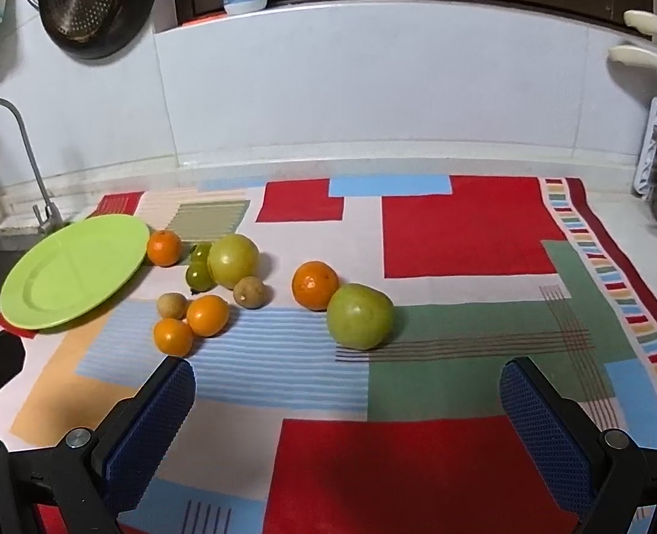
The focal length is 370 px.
Between the lone orange at x=314, y=284 and the big green apple-like fruit at x=360, y=316, what's the distance? Reply in plain English. Around 0.057m, point to point.
How much distance separates the camera from the big green apple-like fruit at x=360, y=316? Reply in plain English. Maybe 0.256m.
Which is closer: the spot at pixel x=296, y=485, the lone orange at x=314, y=284? Reply in plain English. The nearer one is the spot at pixel x=296, y=485.
How much distance separates the camera from the spot at pixel x=214, y=44? Reply in plain English. 0.407m or so.
Which object has the greater depth, the spot at pixel x=136, y=513 or the spot at pixel x=510, y=369? Reply in plain English. I think the spot at pixel x=136, y=513.
